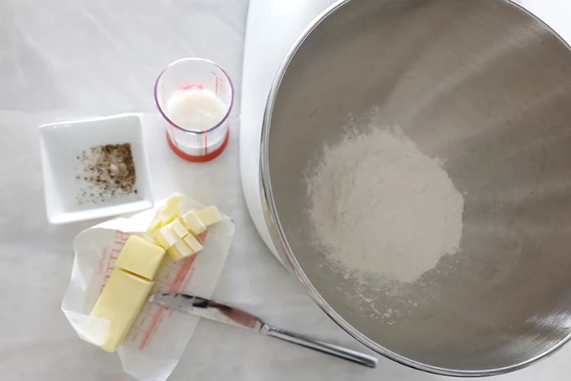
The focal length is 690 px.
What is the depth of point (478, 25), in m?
0.455
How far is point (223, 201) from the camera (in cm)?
53.4
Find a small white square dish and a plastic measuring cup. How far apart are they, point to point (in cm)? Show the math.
Small white square dish: pixel (81, 158), depth ≈ 53.3 cm
Plastic measuring cup: pixel (195, 107), depth ≈ 53.2 cm
Gap in the image plane ≈ 9.7 cm
Depth gap = 53.3 - 53.2 = 0.1 cm
Straight-line distance = √(gap in the image plane² + depth gap²) = √(9.7² + 0.1²) = 9.7 cm
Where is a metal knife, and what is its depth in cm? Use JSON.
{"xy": [253, 323], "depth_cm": 51.1}
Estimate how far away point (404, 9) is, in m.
0.451
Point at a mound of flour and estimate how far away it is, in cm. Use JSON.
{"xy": [382, 207], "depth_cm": 48.2}
